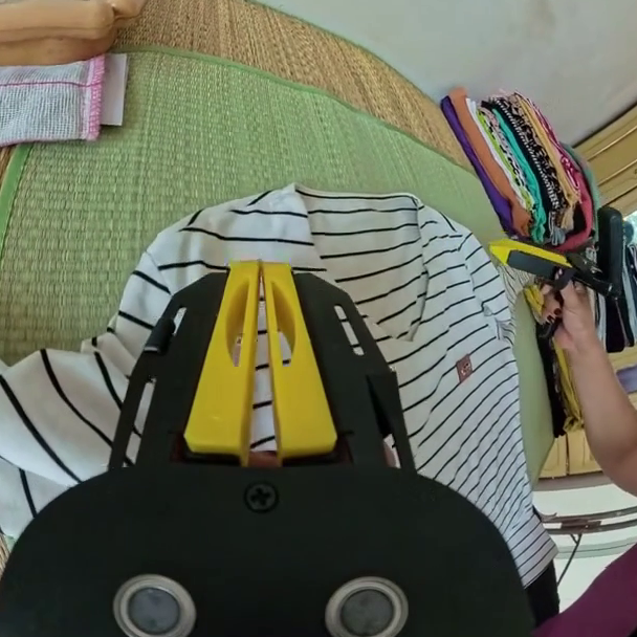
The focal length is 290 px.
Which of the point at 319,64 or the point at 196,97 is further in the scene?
the point at 319,64

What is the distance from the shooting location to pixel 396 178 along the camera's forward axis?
1.936 ft

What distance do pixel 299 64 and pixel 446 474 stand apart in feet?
2.765

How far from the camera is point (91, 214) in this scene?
8.66 inches

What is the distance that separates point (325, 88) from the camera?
1.731ft

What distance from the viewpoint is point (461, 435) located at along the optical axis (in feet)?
1.575

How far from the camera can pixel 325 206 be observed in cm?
41.4

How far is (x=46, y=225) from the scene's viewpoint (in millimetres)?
189

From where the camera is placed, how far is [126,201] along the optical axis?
24.4 cm

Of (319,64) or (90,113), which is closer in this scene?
(90,113)

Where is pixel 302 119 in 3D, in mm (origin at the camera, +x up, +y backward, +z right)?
(348, -447, -16)

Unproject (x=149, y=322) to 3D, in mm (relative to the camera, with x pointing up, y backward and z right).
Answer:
(-6, -228, -145)

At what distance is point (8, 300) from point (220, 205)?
241mm

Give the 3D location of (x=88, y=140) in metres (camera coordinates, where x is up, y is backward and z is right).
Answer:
(0.197, -0.223, -0.255)

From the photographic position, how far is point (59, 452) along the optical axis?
0.133 metres

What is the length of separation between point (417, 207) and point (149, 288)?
0.530m

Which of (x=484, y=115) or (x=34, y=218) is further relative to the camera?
(x=484, y=115)

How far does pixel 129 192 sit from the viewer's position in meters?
0.248

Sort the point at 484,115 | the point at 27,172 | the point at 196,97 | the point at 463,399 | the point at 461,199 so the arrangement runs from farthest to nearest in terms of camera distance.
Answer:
the point at 484,115
the point at 461,199
the point at 463,399
the point at 196,97
the point at 27,172

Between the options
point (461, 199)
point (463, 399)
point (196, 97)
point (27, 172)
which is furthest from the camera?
point (461, 199)

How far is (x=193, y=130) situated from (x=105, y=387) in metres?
0.329

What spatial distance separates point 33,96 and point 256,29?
541 mm

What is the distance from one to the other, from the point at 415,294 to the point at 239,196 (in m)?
0.321
